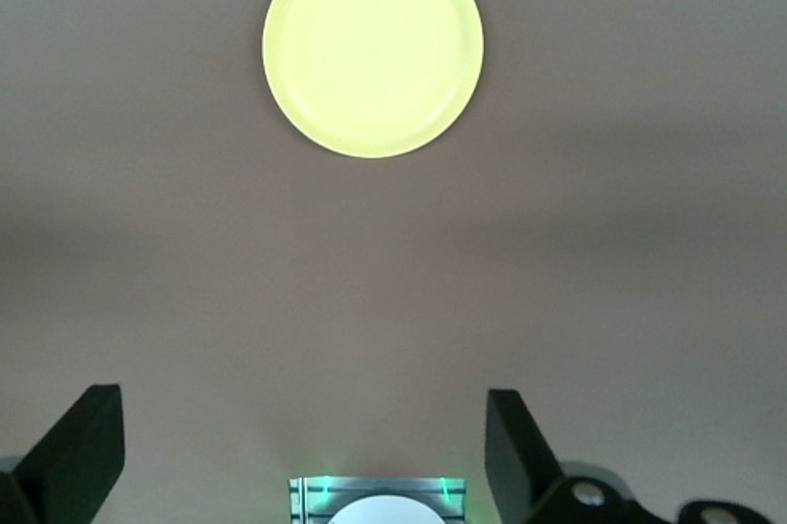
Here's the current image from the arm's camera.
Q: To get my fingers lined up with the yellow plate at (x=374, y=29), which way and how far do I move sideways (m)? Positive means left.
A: -0.033
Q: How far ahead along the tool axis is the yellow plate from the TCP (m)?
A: 0.378
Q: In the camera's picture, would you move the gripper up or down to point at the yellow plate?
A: up
